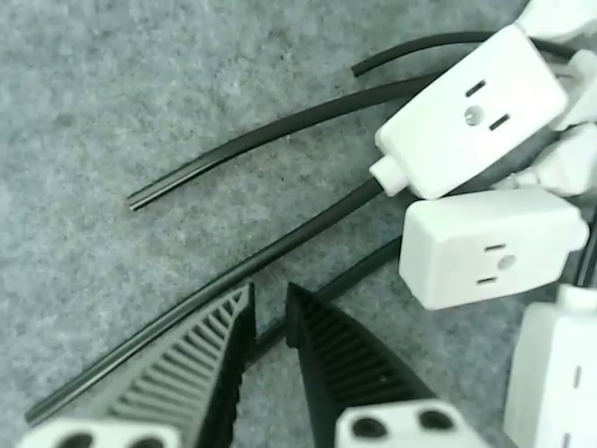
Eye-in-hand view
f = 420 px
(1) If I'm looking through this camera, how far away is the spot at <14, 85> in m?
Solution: 0.122 meters
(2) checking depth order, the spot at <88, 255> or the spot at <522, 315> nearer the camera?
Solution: the spot at <88, 255>
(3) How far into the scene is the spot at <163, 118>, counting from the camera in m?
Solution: 0.128 meters
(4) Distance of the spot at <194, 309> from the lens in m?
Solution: 0.135 meters
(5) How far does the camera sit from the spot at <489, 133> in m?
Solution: 0.124 meters
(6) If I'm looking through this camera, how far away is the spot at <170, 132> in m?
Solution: 0.129 meters
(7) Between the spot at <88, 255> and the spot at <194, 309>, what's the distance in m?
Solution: 0.037 meters
